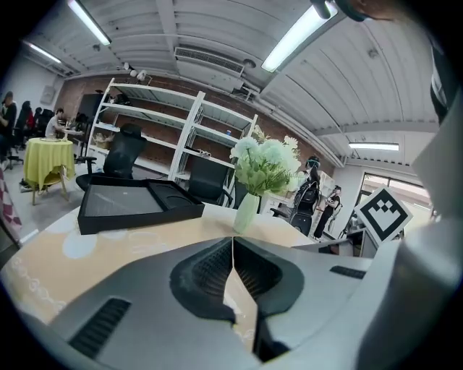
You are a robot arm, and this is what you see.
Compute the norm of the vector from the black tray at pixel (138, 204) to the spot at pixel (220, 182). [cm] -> 129.4 centimeters
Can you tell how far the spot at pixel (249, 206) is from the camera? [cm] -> 30.4 centimeters
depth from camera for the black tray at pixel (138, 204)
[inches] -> 9.6 inches
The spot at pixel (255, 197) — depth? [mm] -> 308 millimeters
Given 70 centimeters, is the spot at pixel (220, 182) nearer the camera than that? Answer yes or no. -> No
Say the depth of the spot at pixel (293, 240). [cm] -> 37.7 centimeters
